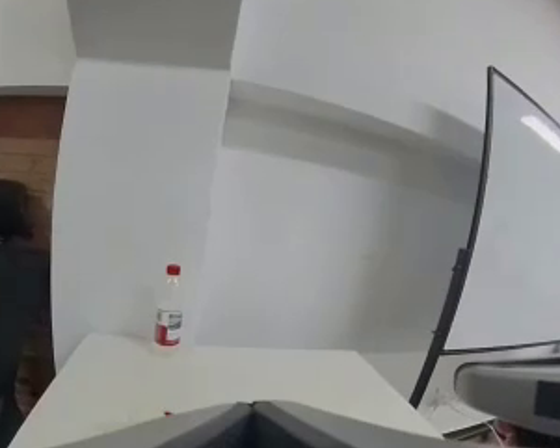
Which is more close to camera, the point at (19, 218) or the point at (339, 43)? The point at (19, 218), it seems.
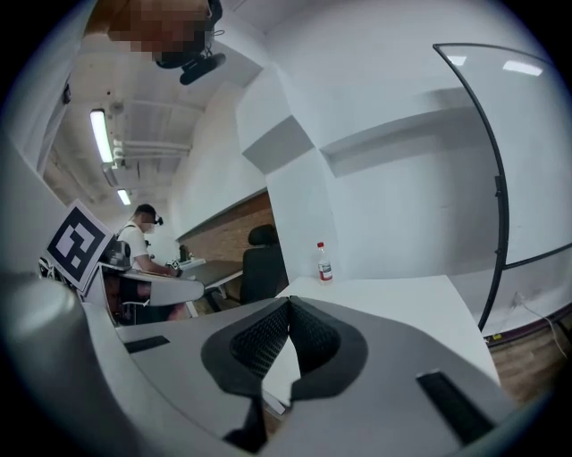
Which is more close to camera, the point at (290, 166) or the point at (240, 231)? The point at (290, 166), it seems.
